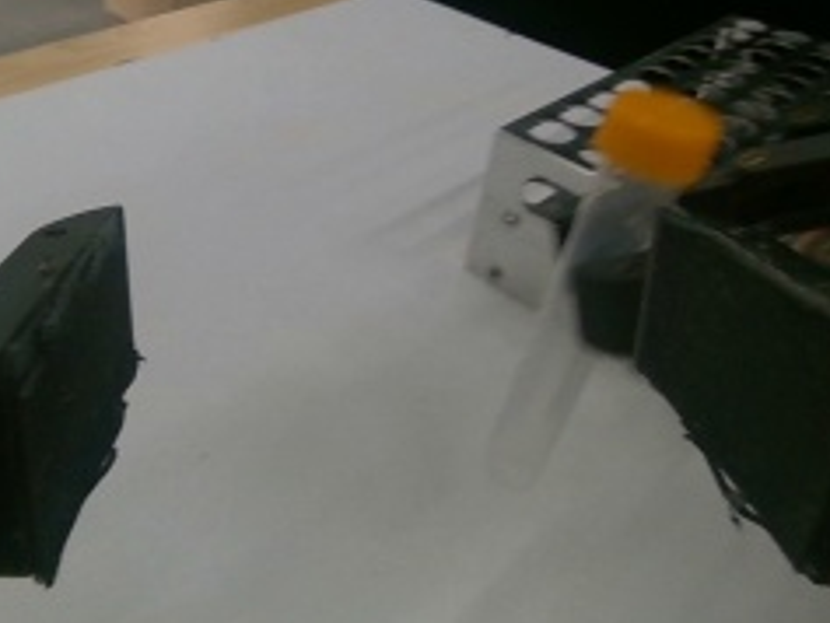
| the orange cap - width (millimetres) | 20 |
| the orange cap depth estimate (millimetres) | 140 |
